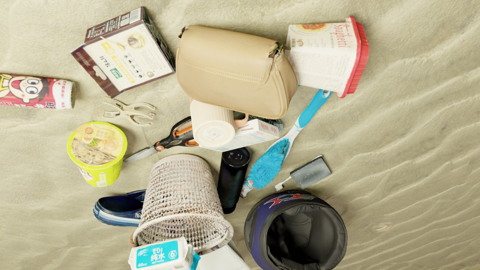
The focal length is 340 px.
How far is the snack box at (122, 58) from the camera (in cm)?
57.0
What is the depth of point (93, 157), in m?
0.675
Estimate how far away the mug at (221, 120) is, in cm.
67.0
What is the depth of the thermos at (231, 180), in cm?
90.0
